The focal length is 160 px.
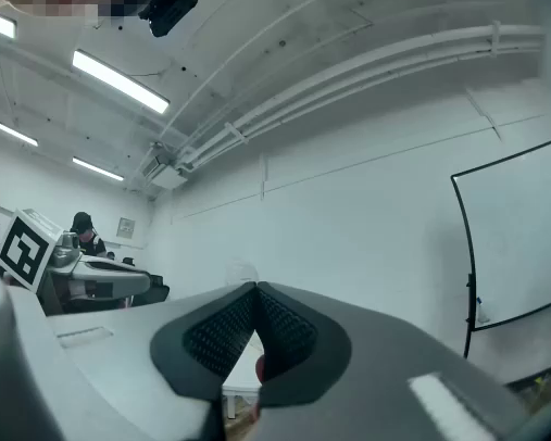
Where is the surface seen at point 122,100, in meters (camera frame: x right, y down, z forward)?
(-2.305, -1.791, 1.470)

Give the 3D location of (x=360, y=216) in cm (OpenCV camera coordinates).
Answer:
(69.4, -2.2, 128.4)

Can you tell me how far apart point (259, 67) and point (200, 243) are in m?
2.755

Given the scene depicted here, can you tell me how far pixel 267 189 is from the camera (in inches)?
75.70

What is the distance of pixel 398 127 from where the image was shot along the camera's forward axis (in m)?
1.193

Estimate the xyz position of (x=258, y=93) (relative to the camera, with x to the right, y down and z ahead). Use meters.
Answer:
(-0.219, -1.832, 1.971)

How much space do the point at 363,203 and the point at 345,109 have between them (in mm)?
1127

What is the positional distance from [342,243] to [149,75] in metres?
3.139

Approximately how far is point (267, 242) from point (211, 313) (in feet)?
5.557

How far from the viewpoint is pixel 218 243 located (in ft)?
7.266

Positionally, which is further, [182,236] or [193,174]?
[193,174]

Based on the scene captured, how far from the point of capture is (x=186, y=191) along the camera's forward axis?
127.29 inches

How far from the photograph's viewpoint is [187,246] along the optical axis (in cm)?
269.2

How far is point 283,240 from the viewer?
1.656 meters

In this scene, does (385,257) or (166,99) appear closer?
(385,257)

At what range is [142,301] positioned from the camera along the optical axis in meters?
1.664

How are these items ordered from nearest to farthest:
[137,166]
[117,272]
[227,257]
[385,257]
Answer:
[117,272] → [385,257] → [227,257] → [137,166]

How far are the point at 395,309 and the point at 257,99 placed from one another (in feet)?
9.416

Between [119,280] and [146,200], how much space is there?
572.2 centimetres

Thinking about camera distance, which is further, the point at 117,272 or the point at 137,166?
the point at 137,166

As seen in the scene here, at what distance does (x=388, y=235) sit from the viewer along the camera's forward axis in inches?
44.72

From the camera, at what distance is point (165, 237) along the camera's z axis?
10.974ft

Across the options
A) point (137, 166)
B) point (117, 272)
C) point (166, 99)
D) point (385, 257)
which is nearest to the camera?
point (117, 272)
